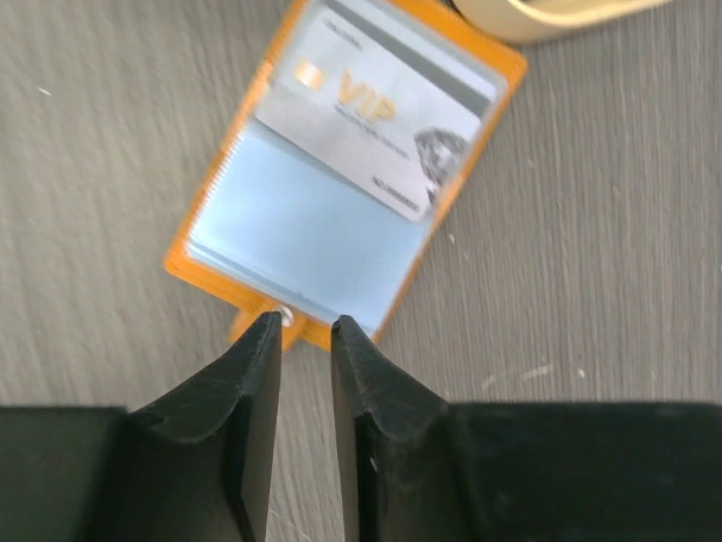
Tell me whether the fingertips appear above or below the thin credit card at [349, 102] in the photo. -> below
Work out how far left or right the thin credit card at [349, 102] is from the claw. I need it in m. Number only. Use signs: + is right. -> +0.02
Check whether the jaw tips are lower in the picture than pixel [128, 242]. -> yes
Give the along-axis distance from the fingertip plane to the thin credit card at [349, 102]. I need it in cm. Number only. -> 11
